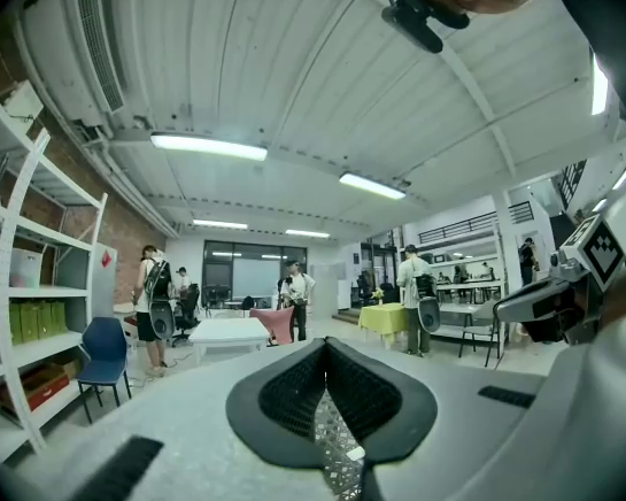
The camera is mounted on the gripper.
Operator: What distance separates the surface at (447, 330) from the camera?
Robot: Measured from the camera, the surface at (447, 330) is 247.9 cm away.
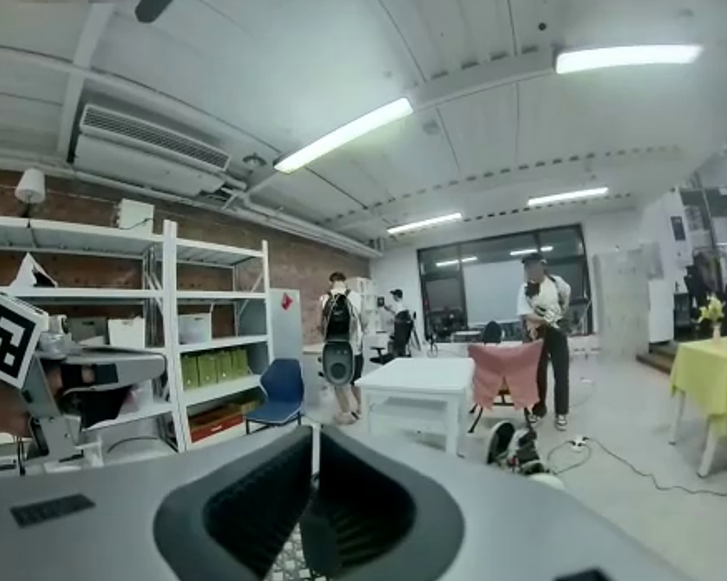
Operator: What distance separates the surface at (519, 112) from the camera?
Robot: Measured from the camera, the surface at (519, 112) is 198.8 cm away.
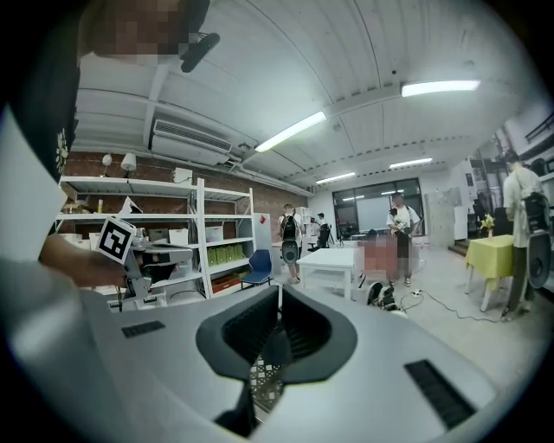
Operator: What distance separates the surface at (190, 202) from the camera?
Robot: Measured from the camera, the surface at (190, 202) is 206.3 cm away.
